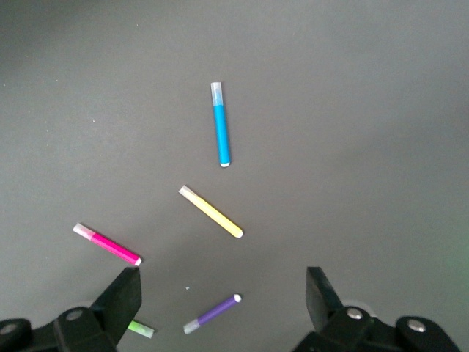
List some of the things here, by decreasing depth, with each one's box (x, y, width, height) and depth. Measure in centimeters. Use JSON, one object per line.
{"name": "green marker", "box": [128, 320, 27, 19], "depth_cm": 55.5}
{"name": "purple marker", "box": [184, 294, 58, 40], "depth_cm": 55.4}
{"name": "pink marker", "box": [73, 223, 69, 43], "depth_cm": 51.0}
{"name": "yellow marker", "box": [179, 186, 64, 52], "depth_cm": 48.8}
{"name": "blue marker", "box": [211, 82, 20, 85], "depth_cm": 43.9}

